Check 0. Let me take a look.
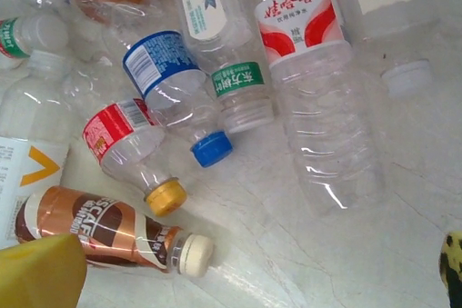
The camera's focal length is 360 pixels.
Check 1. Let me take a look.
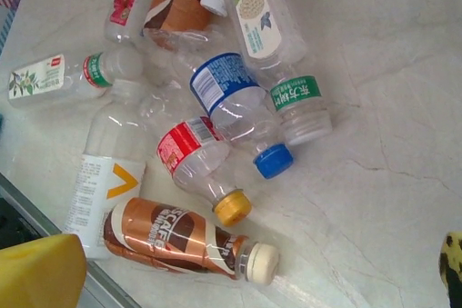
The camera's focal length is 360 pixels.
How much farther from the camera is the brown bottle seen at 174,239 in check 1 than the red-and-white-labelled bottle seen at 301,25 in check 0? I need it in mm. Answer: 68
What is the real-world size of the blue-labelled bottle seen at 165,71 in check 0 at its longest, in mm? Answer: 153
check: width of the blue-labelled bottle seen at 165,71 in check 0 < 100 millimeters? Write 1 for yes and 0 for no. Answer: 1
